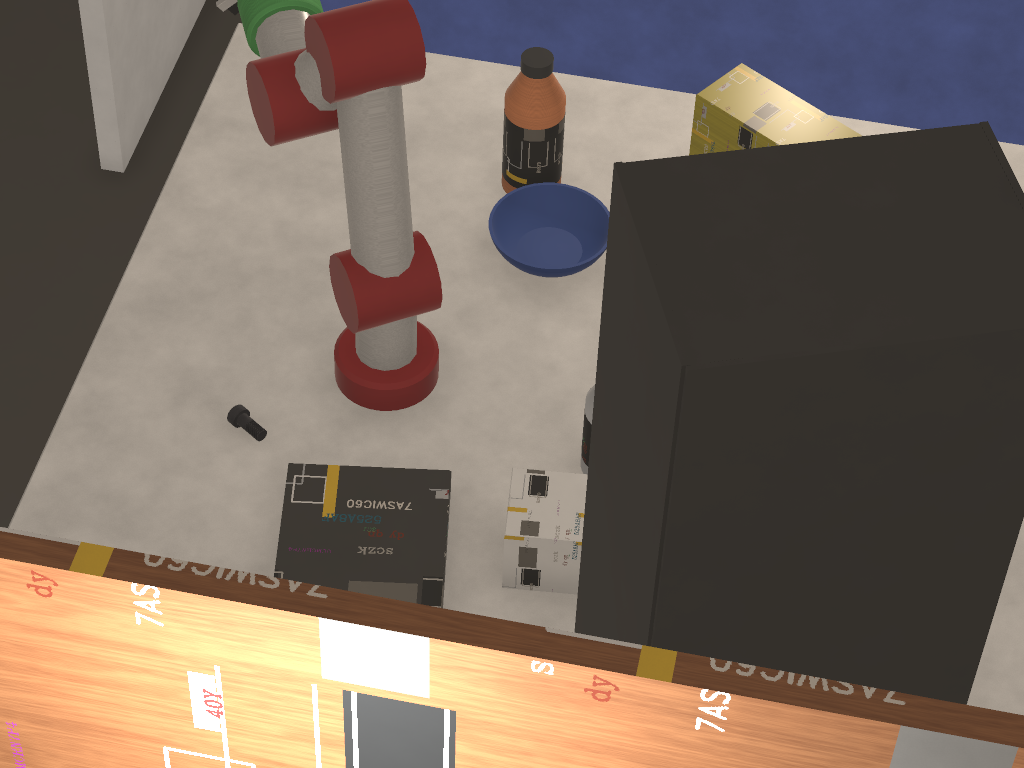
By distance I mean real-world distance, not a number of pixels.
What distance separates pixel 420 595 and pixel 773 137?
1.876 feet

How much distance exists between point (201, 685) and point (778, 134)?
40.61 inches

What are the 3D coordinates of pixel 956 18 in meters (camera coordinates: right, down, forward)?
(0.467, -0.384, 2.434)

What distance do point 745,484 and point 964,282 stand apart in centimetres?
17.9

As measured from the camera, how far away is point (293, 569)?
73.55 inches

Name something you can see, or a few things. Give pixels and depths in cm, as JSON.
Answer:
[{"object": "bottle", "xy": [533, 123], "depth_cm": 212.6}]

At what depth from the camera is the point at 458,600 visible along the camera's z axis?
1.879m

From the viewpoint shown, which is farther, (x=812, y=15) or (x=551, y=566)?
(x=812, y=15)

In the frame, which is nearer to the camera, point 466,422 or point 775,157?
point 775,157

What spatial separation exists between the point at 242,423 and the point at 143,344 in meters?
0.141

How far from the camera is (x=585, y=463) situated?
1961 millimetres

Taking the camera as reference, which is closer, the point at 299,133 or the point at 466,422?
the point at 299,133

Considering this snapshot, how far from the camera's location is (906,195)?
1427 millimetres

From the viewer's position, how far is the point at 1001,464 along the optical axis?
1446 mm

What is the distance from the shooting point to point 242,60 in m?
2.328

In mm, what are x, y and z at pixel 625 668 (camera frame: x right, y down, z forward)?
(58, 145, 1184)

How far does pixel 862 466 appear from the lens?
1.420 m

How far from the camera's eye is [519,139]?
7.037ft
